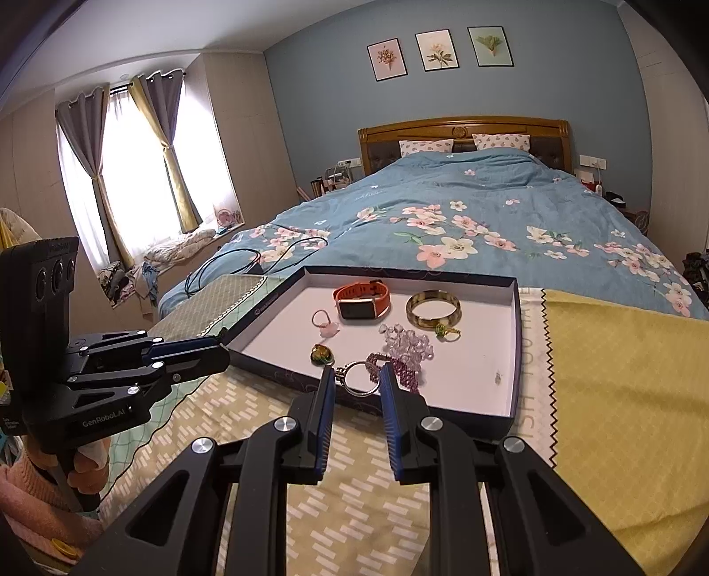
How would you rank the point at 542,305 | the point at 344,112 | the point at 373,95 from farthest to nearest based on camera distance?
1. the point at 344,112
2. the point at 373,95
3. the point at 542,305

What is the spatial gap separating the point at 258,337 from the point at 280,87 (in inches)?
122.43

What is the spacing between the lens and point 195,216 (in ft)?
7.098

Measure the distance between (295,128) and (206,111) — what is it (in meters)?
0.994

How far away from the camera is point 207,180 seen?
2202mm

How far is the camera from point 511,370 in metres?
0.208

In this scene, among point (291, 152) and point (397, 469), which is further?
point (291, 152)

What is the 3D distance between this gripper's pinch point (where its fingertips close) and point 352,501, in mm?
96

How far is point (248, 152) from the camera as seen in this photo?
7.241 feet

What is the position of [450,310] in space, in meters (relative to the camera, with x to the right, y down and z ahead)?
(0.107, 0.004, 0.296)

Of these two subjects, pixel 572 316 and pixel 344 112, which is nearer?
pixel 572 316

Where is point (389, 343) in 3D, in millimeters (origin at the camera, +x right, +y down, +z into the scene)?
(33, 36, 268)

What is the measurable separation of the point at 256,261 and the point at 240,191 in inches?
73.72

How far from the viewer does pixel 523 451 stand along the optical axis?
0.200 ft

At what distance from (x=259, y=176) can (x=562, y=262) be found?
105.91 inches

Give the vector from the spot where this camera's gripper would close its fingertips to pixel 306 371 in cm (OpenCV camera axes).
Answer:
(-5.0, 2.8, 13.4)

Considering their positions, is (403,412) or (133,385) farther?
(133,385)

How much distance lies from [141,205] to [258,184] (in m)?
1.191

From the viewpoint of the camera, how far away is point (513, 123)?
1438mm

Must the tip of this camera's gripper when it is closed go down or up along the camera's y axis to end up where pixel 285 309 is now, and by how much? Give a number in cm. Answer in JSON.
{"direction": "up", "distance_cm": 3.3}

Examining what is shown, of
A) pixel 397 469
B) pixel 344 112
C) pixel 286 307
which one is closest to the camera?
pixel 397 469

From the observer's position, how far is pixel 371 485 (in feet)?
0.515

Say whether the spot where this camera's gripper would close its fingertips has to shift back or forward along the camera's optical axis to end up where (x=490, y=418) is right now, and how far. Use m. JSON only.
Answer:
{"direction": "forward", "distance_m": 0.021}

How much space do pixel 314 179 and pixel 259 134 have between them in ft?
2.615

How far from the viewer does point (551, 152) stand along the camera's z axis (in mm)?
1378

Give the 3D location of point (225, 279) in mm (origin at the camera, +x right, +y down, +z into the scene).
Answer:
(-274, -57, 526)

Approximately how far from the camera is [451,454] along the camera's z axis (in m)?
0.064
